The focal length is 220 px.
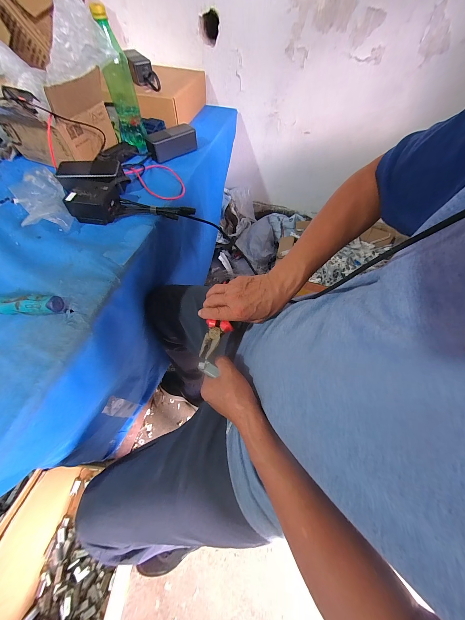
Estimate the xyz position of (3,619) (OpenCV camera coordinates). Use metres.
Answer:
(-0.556, 0.753, 0.546)

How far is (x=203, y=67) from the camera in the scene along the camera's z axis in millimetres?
717

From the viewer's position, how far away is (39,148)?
0.542 meters

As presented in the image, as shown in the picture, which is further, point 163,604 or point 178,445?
point 163,604

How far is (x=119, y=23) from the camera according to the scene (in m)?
0.697

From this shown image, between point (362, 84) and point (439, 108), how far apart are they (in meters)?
0.239

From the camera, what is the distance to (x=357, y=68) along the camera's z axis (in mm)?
635

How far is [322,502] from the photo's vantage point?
233mm

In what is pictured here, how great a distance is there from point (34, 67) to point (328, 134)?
868 mm

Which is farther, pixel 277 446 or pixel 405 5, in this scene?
pixel 405 5

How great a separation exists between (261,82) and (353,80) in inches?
10.84

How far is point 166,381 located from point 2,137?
2.834 feet

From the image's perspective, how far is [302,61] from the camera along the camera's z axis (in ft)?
2.150

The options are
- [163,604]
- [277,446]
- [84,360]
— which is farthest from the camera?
[163,604]

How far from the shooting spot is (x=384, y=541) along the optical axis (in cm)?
16.6

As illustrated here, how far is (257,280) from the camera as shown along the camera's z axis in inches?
14.49

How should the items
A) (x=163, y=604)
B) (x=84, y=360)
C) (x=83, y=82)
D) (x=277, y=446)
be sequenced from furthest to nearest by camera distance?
(x=163, y=604), (x=83, y=82), (x=84, y=360), (x=277, y=446)

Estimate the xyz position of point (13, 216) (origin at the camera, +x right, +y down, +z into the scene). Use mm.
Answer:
(-464, -197, 475)

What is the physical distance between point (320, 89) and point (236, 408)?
3.070 feet

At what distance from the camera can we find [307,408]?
0.251 meters

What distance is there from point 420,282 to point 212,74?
931mm

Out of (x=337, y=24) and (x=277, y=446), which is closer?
(x=277, y=446)

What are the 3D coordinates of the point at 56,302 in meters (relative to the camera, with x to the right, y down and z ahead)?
(-0.269, -0.012, 0.344)
